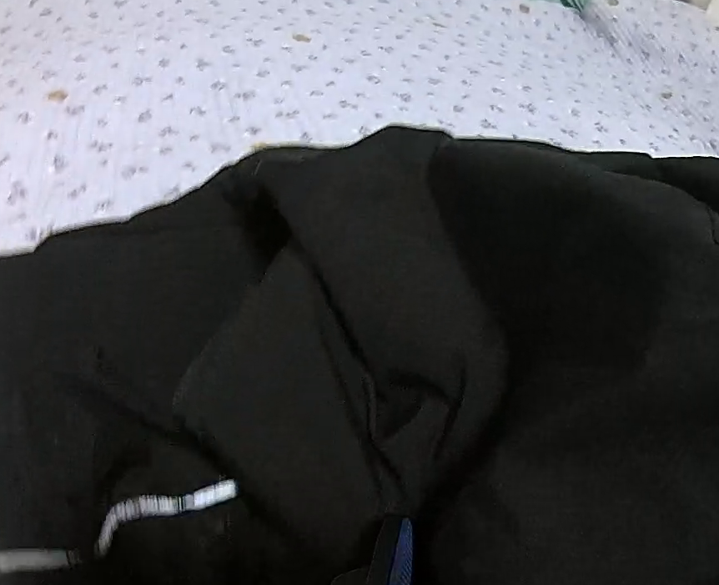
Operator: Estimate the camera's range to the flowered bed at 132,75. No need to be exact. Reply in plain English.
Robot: Somewhere near 37 centimetres.
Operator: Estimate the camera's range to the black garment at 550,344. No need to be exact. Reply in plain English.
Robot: Somewhere near 14 centimetres.
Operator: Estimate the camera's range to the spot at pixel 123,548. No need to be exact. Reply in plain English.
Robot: Somewhere near 12 centimetres.
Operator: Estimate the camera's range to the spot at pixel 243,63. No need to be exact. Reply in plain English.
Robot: Somewhere near 41 centimetres.
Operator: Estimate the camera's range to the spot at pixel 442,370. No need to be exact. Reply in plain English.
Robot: Somewhere near 14 centimetres.
